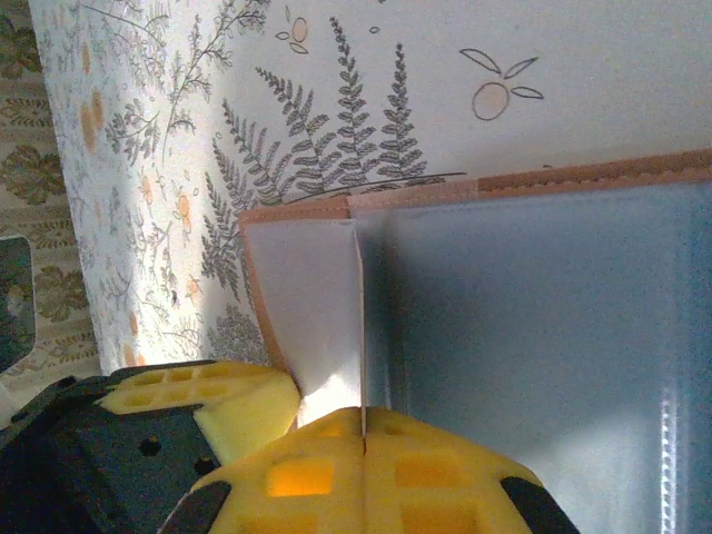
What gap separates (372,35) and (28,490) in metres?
0.157

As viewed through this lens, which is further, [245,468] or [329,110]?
[329,110]

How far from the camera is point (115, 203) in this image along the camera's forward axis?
1.067ft

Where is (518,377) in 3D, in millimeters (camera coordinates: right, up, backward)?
(34, -24, -93)

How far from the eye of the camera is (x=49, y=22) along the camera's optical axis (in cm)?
38.1

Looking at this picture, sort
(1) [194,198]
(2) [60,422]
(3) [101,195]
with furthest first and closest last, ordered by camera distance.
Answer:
(3) [101,195] > (1) [194,198] > (2) [60,422]

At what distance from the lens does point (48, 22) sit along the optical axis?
1.261ft

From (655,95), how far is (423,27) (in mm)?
54

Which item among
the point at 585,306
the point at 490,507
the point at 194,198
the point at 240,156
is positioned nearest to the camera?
the point at 490,507

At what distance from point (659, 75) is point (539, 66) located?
0.83 inches

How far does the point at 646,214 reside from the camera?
71 mm

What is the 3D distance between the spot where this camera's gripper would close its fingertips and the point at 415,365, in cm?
2.7

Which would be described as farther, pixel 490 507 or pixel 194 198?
pixel 194 198

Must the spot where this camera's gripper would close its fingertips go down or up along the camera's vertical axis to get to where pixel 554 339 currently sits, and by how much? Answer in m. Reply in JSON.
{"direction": "up", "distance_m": 0.021}

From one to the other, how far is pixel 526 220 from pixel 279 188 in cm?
9.7

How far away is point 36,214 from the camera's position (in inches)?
19.82

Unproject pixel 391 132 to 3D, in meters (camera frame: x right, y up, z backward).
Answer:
(0.008, 0.035, -0.115)

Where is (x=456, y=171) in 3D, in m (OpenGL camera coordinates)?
(0.023, 0.022, -0.102)

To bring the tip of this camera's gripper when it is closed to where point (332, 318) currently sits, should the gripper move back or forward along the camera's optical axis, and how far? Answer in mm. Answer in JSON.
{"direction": "forward", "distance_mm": 42}

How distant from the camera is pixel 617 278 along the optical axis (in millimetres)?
76

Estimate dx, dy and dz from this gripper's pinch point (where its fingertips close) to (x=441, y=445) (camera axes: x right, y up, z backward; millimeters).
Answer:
(13, 5, 20)

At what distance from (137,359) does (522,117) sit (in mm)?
366

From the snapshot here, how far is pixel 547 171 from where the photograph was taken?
0.086 m

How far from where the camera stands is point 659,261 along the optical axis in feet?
0.232

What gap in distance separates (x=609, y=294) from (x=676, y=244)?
0.044 ft

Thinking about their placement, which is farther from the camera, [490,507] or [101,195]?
[101,195]

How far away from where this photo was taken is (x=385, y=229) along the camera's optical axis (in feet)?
0.378
